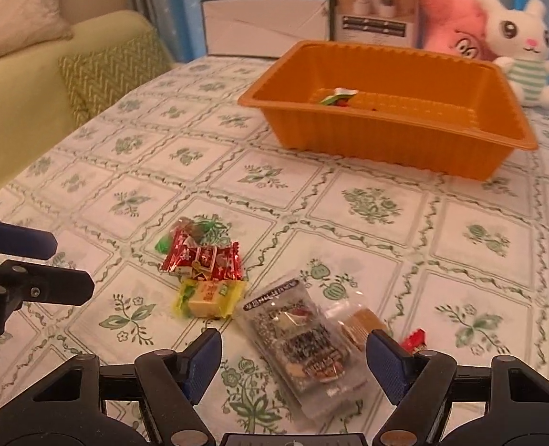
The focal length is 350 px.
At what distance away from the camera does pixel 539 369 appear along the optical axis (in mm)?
159

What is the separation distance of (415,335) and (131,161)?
34.1 centimetres

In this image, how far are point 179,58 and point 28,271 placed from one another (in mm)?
1517

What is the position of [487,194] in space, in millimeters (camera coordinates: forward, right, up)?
(286, 195, 29)

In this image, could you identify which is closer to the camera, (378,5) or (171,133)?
(171,133)

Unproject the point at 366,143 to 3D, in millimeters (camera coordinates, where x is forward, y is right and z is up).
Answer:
(317, 84, 74)

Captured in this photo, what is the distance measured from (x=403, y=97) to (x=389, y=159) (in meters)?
0.164

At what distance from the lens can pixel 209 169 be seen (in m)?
0.349

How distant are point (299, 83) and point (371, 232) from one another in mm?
245

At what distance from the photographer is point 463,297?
20.8 cm

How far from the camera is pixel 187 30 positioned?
4.344ft

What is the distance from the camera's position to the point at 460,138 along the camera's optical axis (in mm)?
265

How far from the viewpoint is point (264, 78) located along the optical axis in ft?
1.165

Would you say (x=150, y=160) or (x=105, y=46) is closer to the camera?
(x=150, y=160)

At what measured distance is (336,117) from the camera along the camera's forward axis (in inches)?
11.77

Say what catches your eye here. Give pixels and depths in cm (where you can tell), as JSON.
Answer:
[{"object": "clear packet", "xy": [306, 346]}, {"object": "small red wrapper", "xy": [415, 339], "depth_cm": 17.8}]

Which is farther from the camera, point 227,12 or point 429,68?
point 227,12

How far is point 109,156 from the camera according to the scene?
0.399 metres
